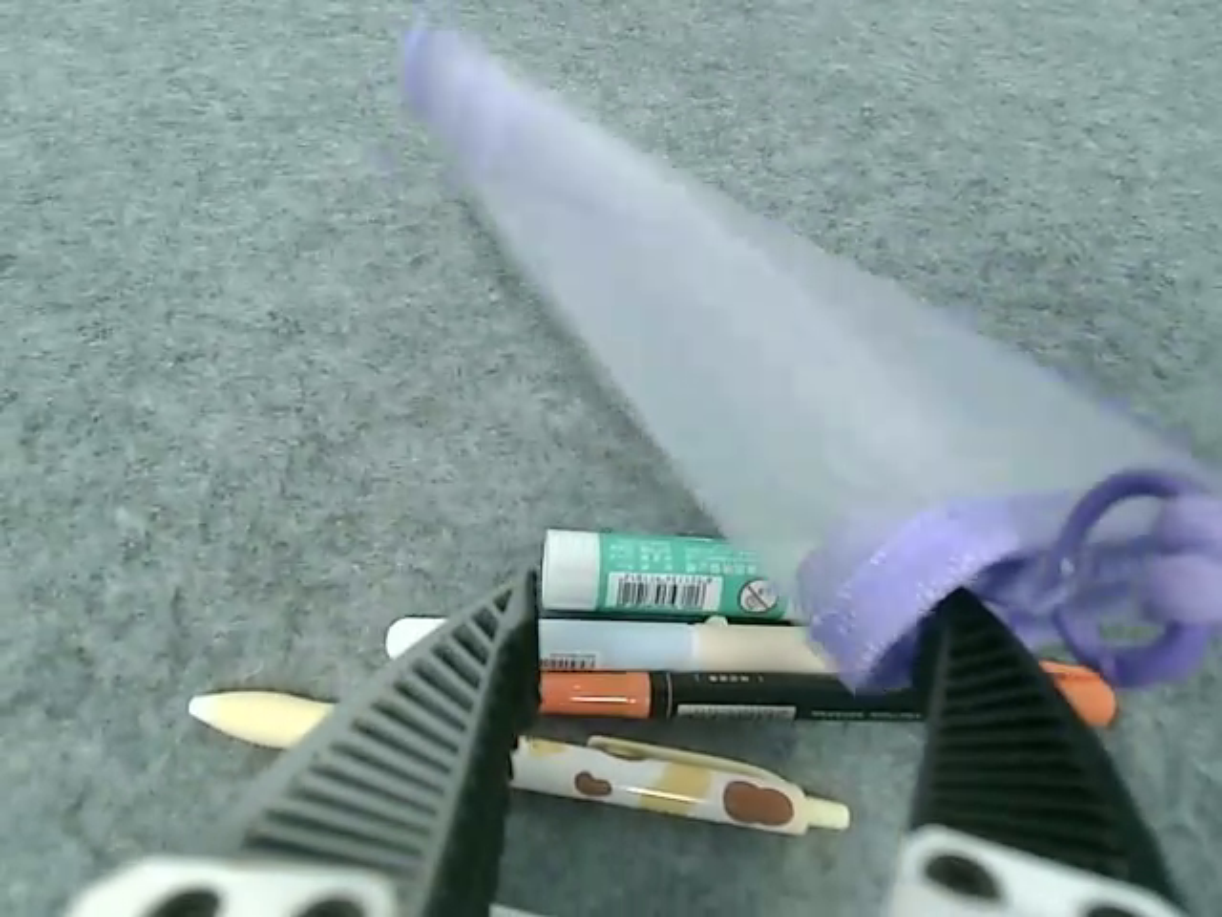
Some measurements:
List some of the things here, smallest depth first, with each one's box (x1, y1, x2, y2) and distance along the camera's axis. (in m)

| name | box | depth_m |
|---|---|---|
| white patterned pen | [189, 692, 850, 835] | 0.188 |
| green glue stick | [540, 529, 798, 623] | 0.210 |

